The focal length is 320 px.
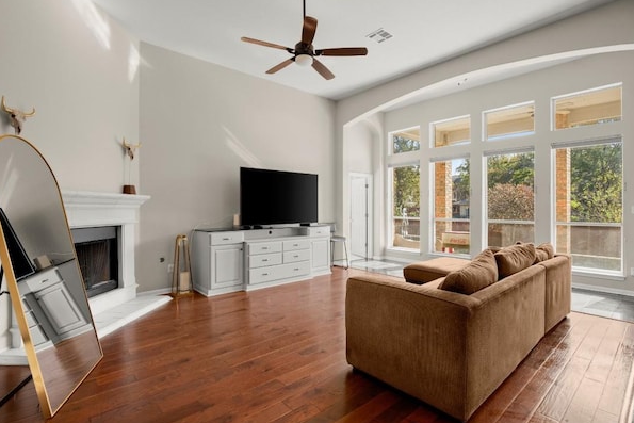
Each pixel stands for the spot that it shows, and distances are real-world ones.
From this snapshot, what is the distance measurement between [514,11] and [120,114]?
4.69 metres

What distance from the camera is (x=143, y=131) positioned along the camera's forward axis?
4237 millimetres

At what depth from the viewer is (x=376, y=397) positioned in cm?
203

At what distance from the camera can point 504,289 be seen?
206 centimetres

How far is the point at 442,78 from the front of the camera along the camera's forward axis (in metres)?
4.73

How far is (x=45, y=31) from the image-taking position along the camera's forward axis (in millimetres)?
2914

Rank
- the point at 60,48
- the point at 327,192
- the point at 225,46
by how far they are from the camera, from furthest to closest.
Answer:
the point at 327,192 > the point at 225,46 > the point at 60,48

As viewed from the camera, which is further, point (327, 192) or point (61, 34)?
point (327, 192)

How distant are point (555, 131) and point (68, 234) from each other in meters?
6.46

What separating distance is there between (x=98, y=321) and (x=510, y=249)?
3921 mm

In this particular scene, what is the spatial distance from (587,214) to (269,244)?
4.85m

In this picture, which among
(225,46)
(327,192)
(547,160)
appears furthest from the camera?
(327,192)

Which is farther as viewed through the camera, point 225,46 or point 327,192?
point 327,192

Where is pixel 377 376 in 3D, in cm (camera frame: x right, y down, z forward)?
(41, 111, 217)

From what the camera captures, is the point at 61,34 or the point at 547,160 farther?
the point at 547,160

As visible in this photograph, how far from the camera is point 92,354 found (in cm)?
251

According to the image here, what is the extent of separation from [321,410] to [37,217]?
7.95ft

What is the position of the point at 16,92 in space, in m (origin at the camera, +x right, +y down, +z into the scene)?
(-2.54, -1.01, 2.69)

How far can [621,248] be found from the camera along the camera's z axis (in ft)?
14.9

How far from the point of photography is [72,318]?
2.49m

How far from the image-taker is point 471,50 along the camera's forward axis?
14.3ft

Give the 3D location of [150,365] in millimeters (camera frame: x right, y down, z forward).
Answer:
(-1258, 1168, 2445)

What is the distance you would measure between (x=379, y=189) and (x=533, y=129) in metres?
3.15
